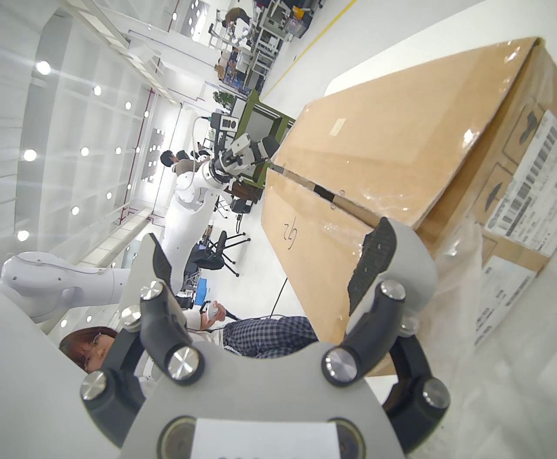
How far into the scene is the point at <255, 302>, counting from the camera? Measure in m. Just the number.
2.24
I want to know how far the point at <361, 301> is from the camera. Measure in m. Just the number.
0.08
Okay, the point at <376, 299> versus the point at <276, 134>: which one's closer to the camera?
point at <376, 299>
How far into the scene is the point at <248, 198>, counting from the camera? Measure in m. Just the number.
3.18
